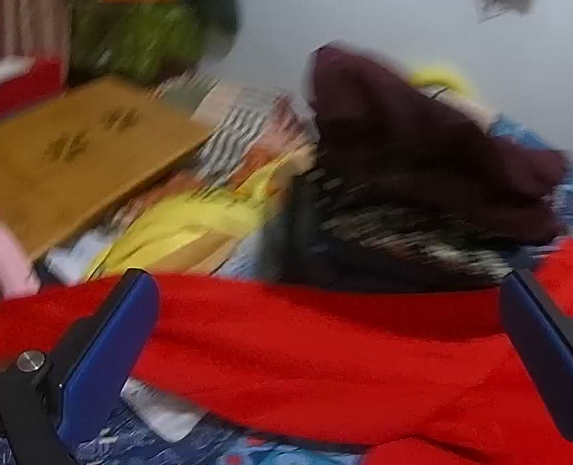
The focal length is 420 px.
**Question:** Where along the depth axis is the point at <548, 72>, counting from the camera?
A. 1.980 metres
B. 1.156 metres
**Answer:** B

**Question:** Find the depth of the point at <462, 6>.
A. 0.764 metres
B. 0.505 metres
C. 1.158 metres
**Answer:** C

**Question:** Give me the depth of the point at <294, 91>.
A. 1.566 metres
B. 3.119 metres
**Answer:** A

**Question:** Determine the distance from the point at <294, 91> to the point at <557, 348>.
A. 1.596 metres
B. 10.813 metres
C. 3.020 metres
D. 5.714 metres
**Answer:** A

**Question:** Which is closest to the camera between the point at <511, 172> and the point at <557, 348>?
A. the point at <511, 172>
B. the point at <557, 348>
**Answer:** B

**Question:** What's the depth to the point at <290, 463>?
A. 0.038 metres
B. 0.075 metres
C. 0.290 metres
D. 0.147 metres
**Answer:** C

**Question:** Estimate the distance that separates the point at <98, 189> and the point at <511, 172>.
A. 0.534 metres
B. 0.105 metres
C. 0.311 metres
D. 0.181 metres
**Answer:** A

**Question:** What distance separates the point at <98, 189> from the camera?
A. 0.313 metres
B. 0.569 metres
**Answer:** B

